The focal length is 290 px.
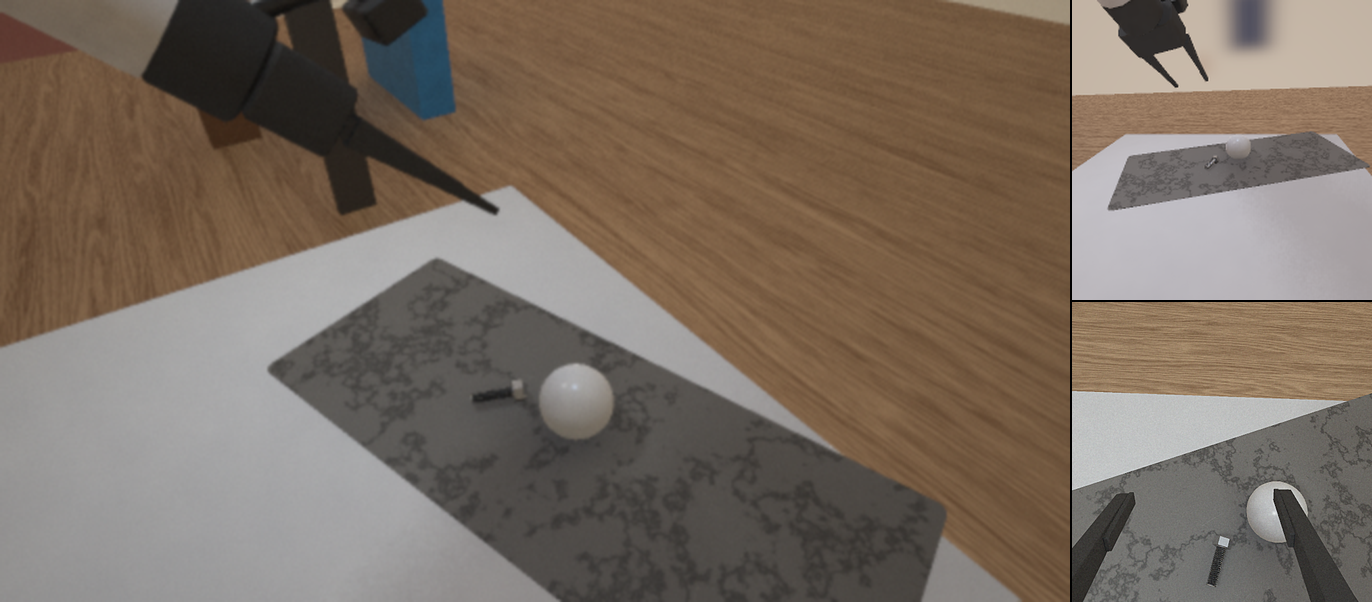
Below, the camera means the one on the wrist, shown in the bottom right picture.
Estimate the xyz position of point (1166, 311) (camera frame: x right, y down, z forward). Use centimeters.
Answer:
(-27.0, -68.0, 138.0)

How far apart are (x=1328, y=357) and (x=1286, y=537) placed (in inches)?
58.07

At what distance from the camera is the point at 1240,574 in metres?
0.316

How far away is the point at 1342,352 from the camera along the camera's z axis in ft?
4.717

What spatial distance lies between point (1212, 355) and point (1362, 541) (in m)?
1.119

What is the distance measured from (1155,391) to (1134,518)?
92.5cm

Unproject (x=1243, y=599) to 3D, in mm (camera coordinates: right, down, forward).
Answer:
(23, 158, 305)

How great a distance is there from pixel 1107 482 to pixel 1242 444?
177 mm

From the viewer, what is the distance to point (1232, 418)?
404 mm

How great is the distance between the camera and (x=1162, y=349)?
127.5 cm

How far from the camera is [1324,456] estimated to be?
399mm

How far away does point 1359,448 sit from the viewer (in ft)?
1.355

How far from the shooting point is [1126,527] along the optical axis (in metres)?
0.319

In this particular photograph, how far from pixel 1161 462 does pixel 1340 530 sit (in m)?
0.240

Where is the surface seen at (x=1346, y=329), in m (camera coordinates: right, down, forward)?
(0.663, -0.653, 1.521)

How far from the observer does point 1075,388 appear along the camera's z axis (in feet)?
3.682

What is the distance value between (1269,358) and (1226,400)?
1.022 m

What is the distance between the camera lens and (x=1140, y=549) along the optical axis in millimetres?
311
